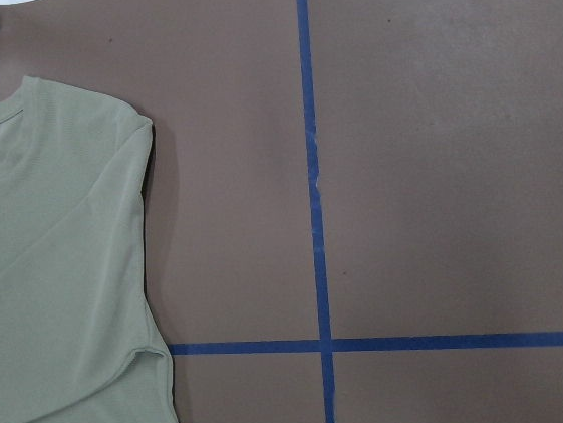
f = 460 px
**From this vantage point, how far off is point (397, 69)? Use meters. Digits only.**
0.384

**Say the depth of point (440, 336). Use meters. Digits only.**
0.349

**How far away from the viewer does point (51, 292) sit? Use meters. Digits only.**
0.483

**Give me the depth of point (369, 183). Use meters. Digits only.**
0.382

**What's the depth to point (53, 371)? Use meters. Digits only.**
0.469

